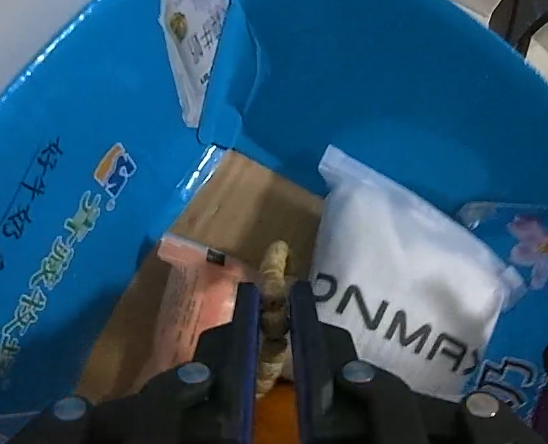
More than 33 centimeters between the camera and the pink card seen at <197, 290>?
no
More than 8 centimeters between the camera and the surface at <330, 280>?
yes
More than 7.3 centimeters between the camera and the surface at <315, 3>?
yes
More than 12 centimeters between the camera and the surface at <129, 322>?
yes
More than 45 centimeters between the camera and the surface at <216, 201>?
no
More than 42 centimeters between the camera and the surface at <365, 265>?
no
